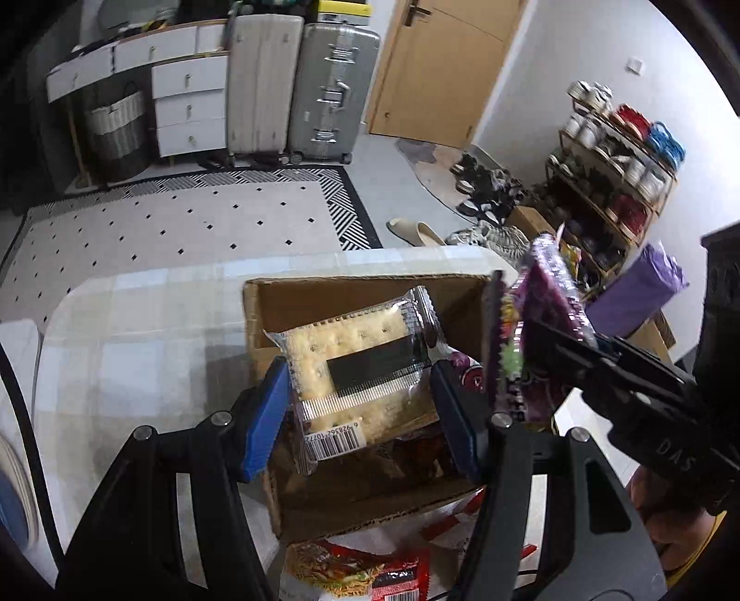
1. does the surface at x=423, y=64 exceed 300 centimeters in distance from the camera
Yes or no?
No.
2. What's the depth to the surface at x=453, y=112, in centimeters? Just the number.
206.6
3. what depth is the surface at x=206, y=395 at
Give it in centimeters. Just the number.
22.8
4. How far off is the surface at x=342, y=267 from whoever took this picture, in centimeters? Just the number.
37.9
